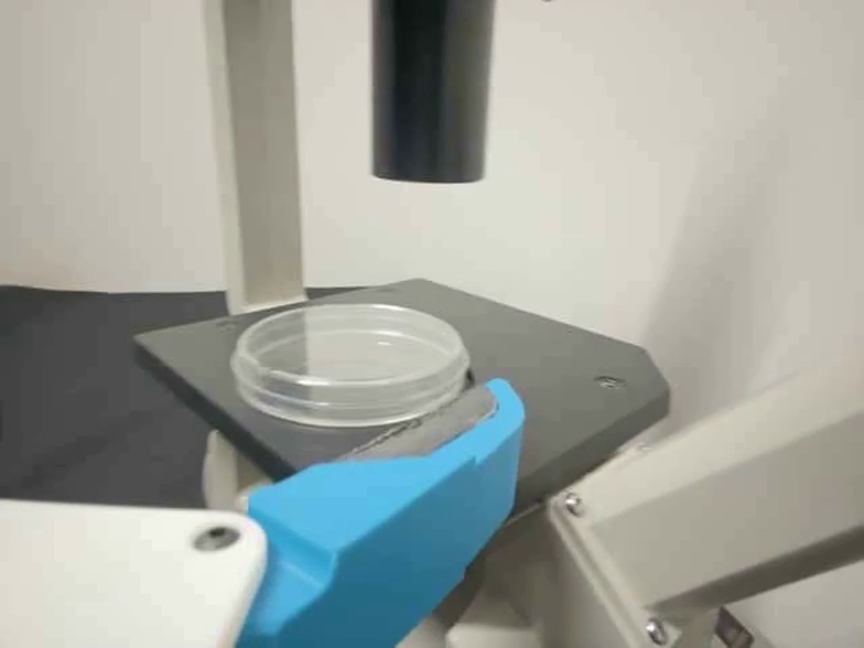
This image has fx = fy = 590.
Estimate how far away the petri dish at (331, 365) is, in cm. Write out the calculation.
Physical size: about 8.8 cm
Edge pixels: (232, 370), (469, 361)
Size in pixels = sqrt((469 - 232)^2 + (370 - 361)^2) = 237 px
Depth = focal length * physical size / size in pixels = 590 * 8.8 / 237 = 21.9 cm
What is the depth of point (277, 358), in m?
0.221
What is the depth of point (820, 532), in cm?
14.1
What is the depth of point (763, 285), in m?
0.421
